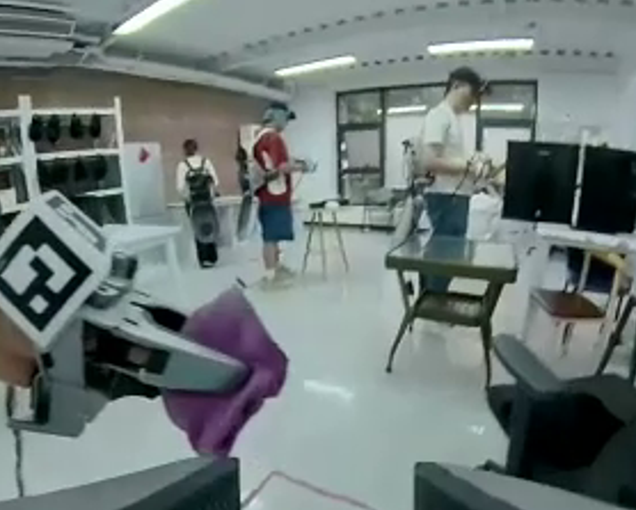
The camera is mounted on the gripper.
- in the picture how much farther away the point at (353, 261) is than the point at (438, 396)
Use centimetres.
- 256 cm
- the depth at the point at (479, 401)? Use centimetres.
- 151 cm
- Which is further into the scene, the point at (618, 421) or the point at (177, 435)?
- the point at (177, 435)
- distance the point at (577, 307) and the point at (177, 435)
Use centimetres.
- 210 cm
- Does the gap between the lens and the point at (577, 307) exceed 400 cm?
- no
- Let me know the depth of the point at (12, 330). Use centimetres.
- 18 cm
